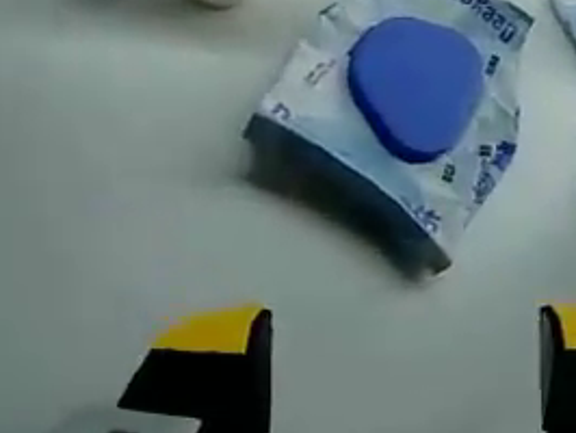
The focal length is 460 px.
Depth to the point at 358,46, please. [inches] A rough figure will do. 9 inches.
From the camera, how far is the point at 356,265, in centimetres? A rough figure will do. 20 centimetres.
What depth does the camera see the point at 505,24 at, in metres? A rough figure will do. 0.27 metres.
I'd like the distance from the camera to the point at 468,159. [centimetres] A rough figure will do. 22 centimetres.
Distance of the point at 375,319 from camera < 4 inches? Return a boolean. False
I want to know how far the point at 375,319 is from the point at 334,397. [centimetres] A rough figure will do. 4 centimetres.
